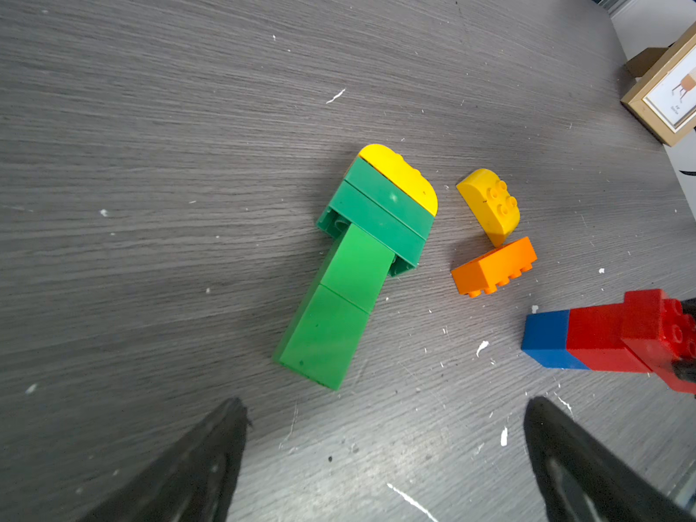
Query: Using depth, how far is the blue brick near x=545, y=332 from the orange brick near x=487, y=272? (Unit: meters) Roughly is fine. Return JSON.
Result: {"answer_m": 0.08}
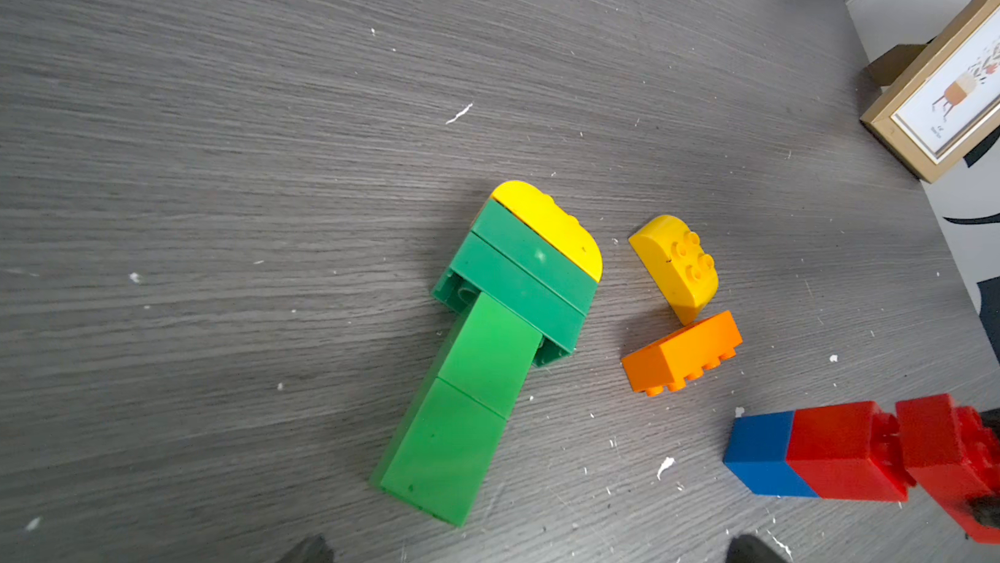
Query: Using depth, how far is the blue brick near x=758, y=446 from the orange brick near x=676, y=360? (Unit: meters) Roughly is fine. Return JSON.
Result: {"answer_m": 0.08}
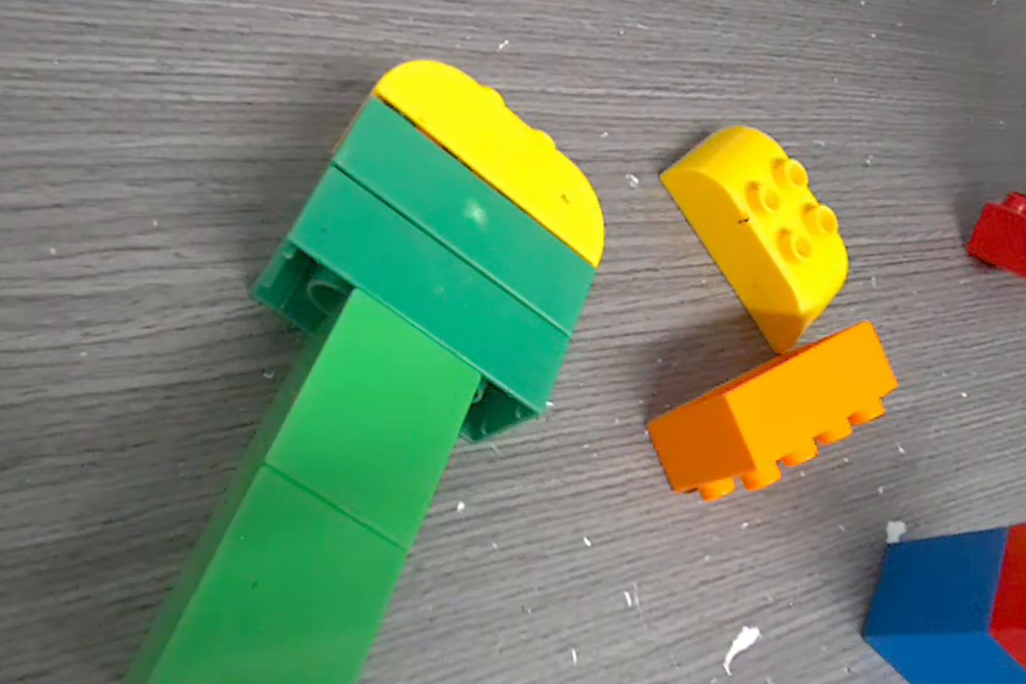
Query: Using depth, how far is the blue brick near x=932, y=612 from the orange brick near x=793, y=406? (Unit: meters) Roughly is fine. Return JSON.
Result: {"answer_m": 0.07}
